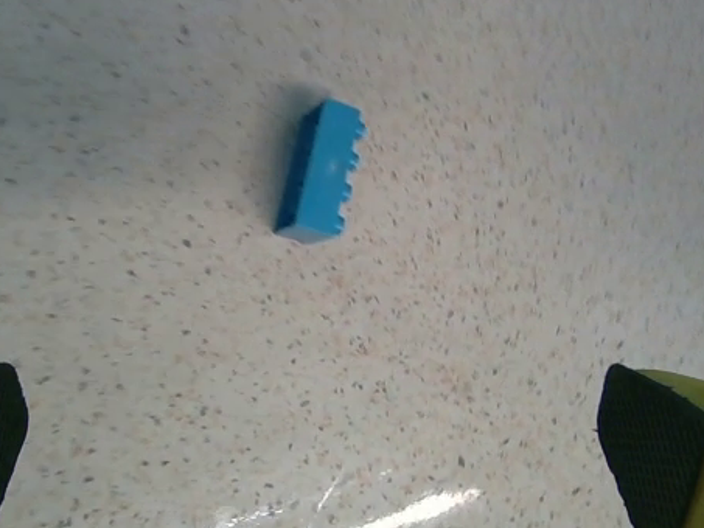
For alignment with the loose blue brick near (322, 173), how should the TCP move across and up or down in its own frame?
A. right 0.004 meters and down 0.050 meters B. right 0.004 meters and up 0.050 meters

A

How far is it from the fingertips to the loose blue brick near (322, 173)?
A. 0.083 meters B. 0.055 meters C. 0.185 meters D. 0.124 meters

C

